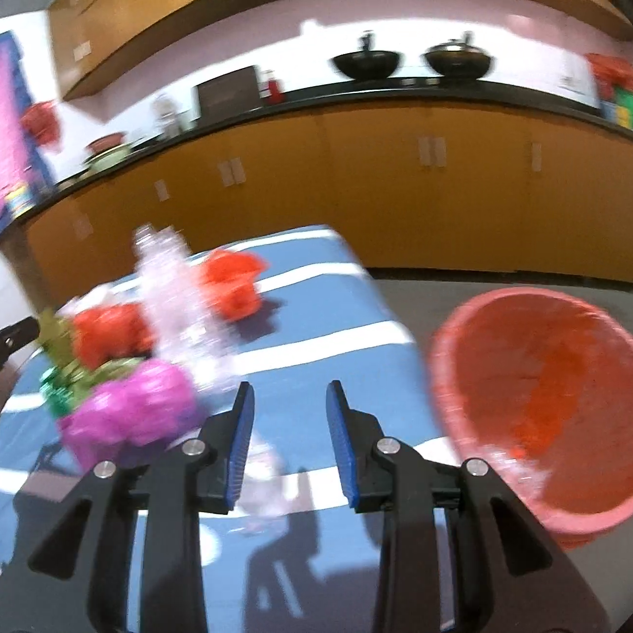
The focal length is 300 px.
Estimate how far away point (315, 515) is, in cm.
15.3
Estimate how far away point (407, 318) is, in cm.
101.5
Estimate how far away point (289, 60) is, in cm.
112.9
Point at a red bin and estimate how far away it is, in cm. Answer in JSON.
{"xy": [531, 409], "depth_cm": 31.1}
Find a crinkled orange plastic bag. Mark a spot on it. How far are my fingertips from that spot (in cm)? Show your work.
Where the fingertips would meet: at (293, 400), depth ≈ 12.9 cm
Crinkled orange plastic bag: at (228, 275), depth ≈ 28.5 cm
Forward = object depth - fingertip depth = 28.5 - 12.9 = 15.6 cm
Right of the fingertips ≈ -6.1 cm
Down from the fingertips ≈ -7.7 cm
Distance = sqrt(forward^2 + right^2 + down^2) = sqrt(15.6^2 + (-6.1)^2 + (-7.7)^2) = 18.4 cm
